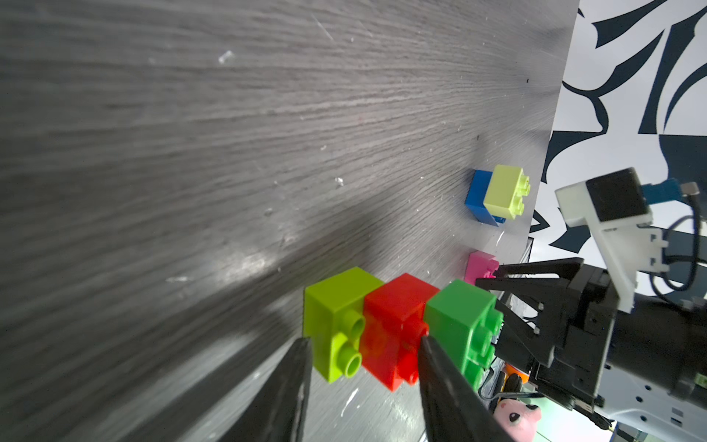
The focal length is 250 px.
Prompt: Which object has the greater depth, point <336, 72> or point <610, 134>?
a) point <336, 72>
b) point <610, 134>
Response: b

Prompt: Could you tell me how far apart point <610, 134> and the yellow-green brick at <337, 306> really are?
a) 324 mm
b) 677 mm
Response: b

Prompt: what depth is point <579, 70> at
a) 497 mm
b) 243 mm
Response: a

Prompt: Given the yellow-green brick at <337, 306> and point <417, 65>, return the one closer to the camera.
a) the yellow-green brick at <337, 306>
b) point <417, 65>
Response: a

